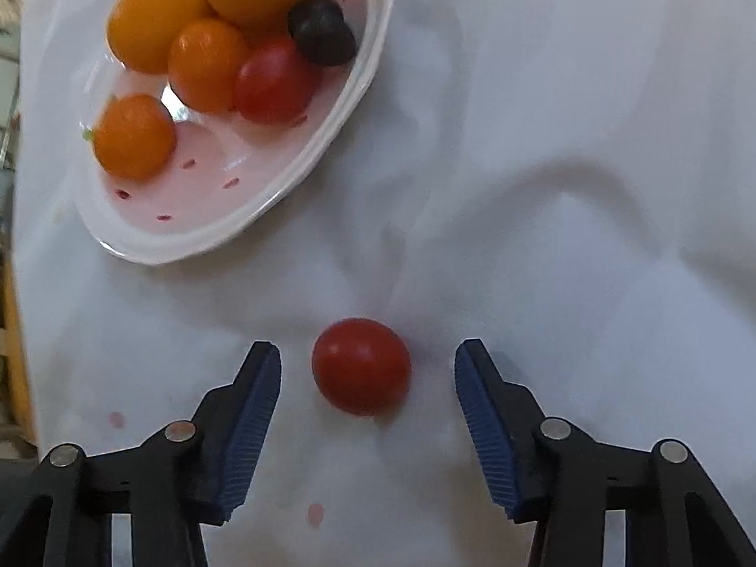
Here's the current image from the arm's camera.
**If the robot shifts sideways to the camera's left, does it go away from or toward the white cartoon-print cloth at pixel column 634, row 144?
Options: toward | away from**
away from

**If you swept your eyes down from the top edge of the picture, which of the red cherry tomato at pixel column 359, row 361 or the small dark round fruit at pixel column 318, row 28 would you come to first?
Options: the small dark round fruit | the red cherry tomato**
the small dark round fruit

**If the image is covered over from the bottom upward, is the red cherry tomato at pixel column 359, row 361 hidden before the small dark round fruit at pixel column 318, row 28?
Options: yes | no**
yes

